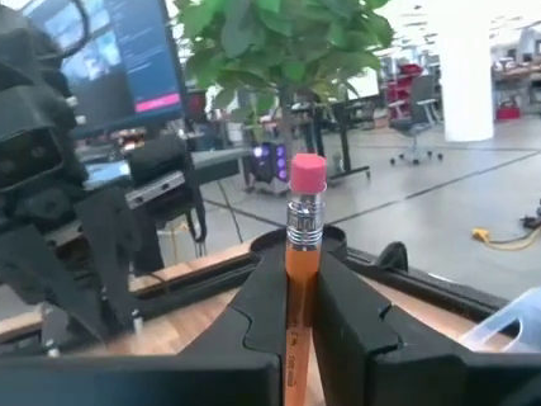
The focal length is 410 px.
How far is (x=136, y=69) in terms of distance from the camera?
3.300 ft

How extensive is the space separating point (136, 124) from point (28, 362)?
43.22 inches

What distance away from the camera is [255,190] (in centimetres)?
578.1

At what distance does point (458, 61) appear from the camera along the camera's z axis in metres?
5.220

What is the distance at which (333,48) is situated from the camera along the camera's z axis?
38.8 centimetres

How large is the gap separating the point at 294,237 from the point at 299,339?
28mm

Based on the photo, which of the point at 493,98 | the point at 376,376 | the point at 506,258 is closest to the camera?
the point at 376,376

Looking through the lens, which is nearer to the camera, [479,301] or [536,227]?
[479,301]

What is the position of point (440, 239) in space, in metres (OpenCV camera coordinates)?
(1.257, 0.268, 3.118)

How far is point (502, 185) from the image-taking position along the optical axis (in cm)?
407.9

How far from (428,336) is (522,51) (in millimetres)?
5937

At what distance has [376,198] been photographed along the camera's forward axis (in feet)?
14.257

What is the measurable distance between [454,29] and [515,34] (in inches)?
26.43

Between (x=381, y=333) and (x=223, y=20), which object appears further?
(x=223, y=20)

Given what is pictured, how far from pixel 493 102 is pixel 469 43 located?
83.7 cm

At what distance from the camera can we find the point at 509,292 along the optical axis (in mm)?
2260

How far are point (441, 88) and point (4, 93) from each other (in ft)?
19.565

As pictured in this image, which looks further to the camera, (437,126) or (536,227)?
(437,126)

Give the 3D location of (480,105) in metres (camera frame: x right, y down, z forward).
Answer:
(2.634, -1.217, 5.249)

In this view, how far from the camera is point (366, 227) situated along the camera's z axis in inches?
143.19

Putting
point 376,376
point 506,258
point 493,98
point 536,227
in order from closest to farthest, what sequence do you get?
point 376,376, point 506,258, point 536,227, point 493,98

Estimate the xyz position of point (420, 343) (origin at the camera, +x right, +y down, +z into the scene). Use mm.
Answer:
(22, 21, 63)

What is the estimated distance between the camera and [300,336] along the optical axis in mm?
103
